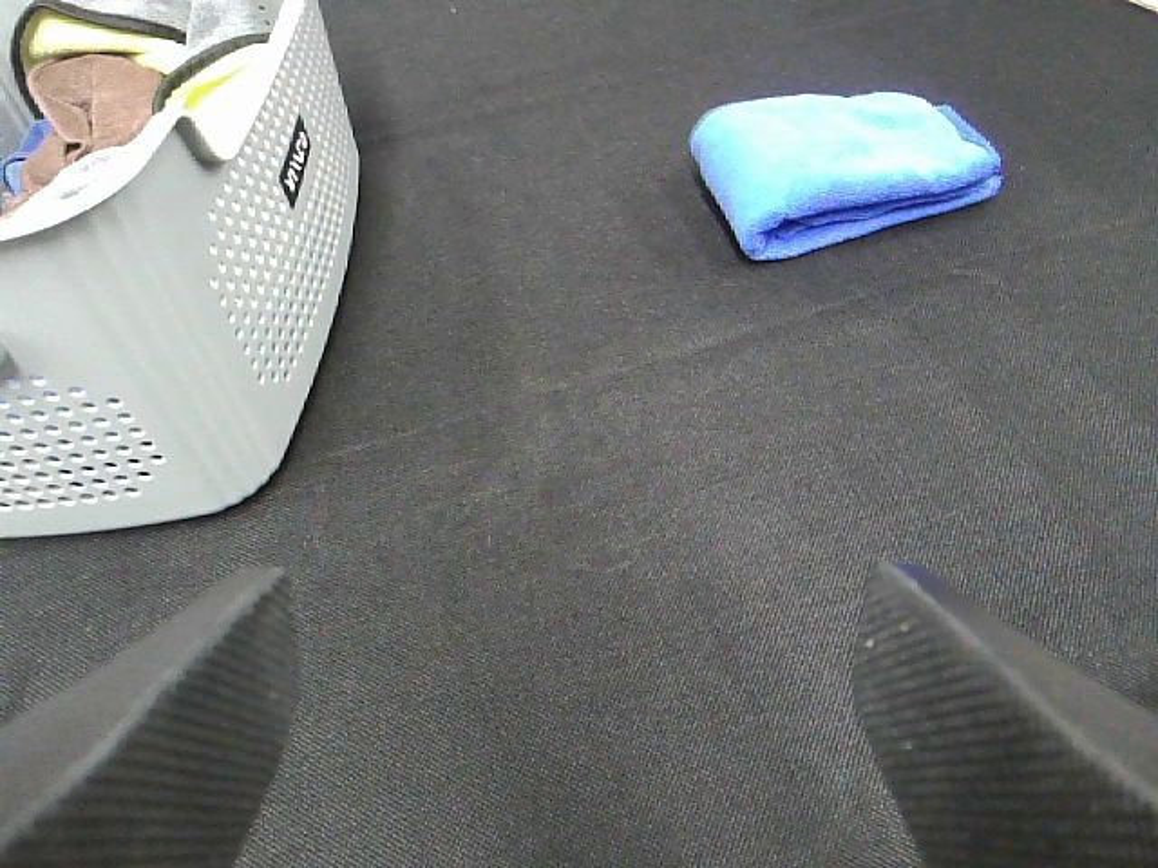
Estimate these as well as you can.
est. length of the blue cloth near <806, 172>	172 millimeters.
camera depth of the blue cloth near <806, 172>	509 millimeters.
